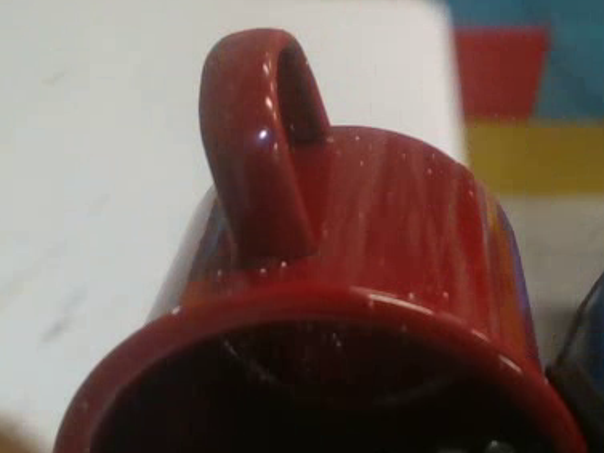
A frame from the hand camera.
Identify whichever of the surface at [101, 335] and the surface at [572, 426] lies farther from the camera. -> surface at [101, 335]
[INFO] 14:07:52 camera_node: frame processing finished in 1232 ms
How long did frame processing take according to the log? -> Frame processing took 1232 ms.
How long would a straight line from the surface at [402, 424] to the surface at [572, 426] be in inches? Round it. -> 3
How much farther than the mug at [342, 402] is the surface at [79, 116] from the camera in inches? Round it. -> 17
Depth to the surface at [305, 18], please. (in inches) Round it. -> 28
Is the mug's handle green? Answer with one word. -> No
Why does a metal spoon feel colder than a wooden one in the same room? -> Metal conducts heat away from your hand faster than wood does.
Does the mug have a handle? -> Yes, it does.
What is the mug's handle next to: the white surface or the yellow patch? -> The white surface.
